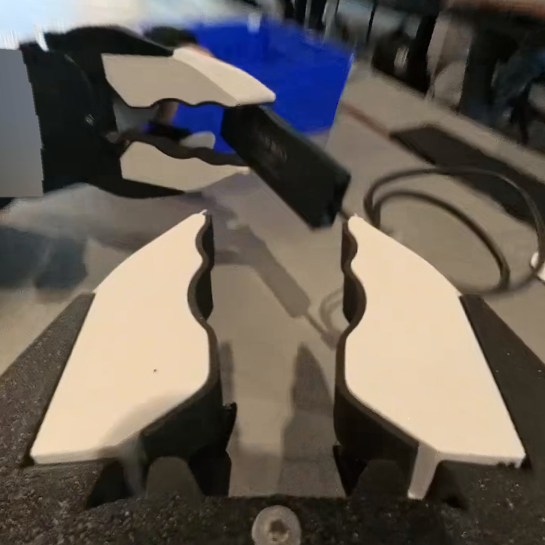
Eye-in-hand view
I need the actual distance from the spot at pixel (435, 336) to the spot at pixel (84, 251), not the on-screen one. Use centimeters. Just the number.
33.2

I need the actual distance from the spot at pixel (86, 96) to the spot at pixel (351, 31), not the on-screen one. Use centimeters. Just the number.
444.6

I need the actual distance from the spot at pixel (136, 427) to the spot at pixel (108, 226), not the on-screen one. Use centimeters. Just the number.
34.3

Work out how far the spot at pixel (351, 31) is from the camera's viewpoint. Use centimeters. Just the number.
391.6

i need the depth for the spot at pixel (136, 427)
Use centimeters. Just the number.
6.6

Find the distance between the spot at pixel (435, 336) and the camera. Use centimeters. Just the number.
8.1

